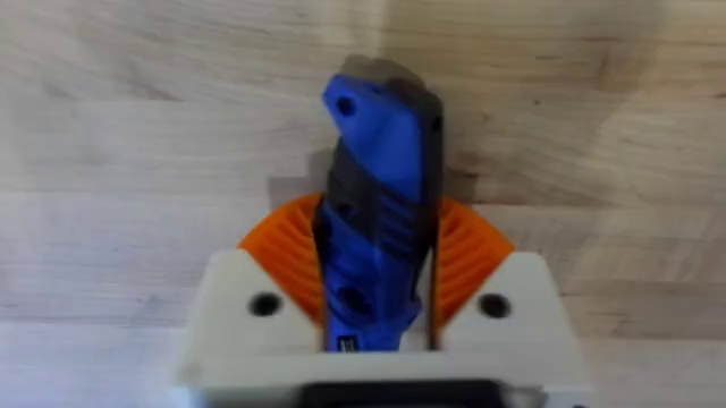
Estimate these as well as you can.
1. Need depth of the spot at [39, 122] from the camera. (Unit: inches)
7.7in
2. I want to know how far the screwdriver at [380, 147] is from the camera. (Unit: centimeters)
17.8cm
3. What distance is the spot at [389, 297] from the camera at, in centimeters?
19.6cm
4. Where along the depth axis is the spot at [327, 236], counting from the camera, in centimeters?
19.2cm
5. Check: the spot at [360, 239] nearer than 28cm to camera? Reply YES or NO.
YES
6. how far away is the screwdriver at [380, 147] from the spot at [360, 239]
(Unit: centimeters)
4.3cm
